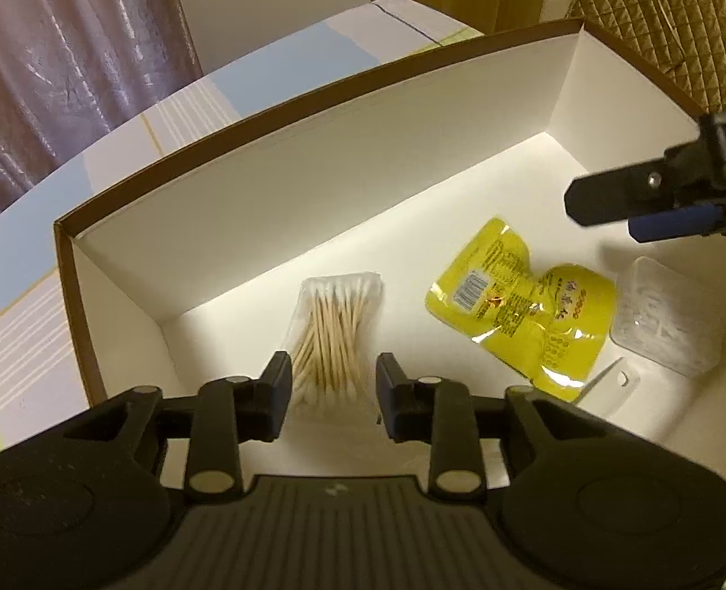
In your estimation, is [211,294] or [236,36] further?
[236,36]

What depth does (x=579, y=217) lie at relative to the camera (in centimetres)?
13.6

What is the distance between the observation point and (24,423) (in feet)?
0.685

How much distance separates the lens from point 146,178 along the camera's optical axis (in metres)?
0.154

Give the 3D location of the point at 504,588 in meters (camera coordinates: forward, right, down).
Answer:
(0.041, 0.018, 0.037)

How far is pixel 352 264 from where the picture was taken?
0.262 metres

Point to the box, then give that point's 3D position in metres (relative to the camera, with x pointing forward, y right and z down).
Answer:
(287, 194), at (0.210, -0.039, -0.052)

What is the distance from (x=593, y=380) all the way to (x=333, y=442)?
0.515 ft

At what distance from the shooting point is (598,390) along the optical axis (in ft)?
0.706

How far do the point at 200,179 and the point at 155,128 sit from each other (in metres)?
0.216

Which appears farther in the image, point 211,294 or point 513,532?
point 211,294

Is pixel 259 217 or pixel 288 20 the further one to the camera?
pixel 288 20

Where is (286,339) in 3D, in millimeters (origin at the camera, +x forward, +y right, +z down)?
(234, -43, 26)

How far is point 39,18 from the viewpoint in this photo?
0.652 meters

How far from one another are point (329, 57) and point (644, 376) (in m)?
0.382

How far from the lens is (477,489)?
62 millimetres

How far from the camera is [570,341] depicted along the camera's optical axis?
22.1 centimetres

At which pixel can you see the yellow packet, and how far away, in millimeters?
[521, 305], 235 millimeters
